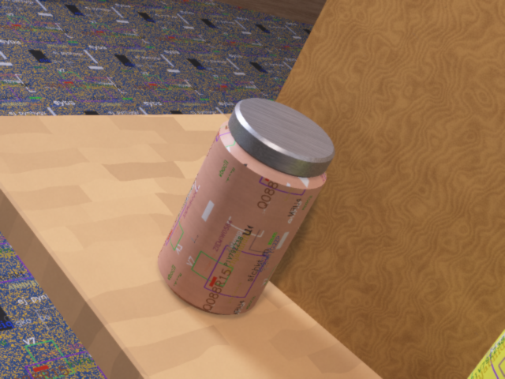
Operator: how long is the jar @ (245, 206)
(Unit: inches) Leave out the unit.
Robot: 5.7
Operator: Determine the physical width of the jar @ (245, 206). (Unit: inches) Leave out the unit.
Robot: 2.9
Operator: Find the distance between the jar @ (245, 206) and the camera. (Unit: inches) Leave out the unit.
Robot: 21.2
